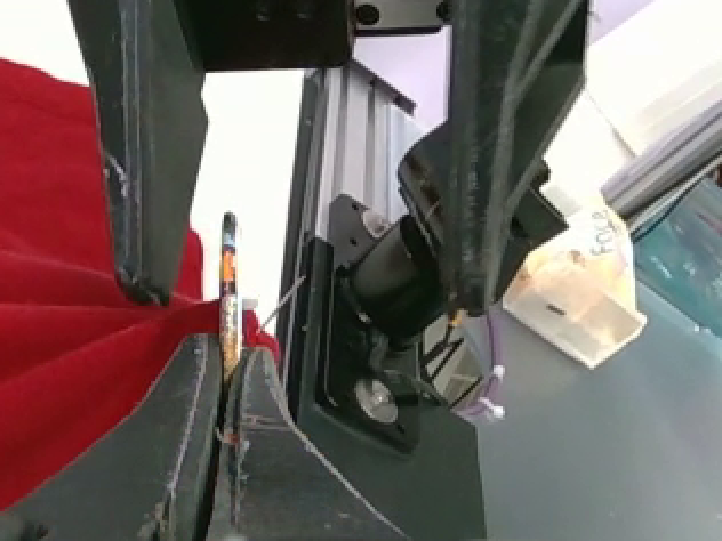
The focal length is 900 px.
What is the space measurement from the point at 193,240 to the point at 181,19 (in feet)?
1.028

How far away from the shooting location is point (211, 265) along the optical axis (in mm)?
510

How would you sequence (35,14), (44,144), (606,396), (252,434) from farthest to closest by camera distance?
(606,396)
(35,14)
(44,144)
(252,434)

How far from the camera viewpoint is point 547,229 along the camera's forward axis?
1.589 feet

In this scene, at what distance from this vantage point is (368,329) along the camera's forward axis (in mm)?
557

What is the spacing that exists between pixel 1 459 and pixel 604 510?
0.442m

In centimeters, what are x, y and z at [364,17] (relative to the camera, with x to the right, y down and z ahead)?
(0.1, -6.0, 21.3)

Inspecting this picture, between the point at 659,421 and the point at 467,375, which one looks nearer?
the point at 467,375

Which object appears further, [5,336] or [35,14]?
[35,14]

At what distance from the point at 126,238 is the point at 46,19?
0.442 m

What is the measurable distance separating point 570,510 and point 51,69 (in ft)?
1.410

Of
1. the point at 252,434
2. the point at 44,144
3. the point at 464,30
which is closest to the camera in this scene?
the point at 252,434

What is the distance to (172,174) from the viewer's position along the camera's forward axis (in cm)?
18.4

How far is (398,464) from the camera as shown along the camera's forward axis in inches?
20.09

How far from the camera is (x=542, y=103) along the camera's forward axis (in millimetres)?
188

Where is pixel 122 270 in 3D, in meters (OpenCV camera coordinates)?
(-0.046, 0.000, 0.169)

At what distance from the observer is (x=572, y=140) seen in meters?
0.475

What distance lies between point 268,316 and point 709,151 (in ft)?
1.531

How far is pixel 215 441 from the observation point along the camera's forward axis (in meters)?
0.101

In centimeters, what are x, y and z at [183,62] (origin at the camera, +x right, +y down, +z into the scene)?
(-4.0, -4.6, 19.7)

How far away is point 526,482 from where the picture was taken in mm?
588
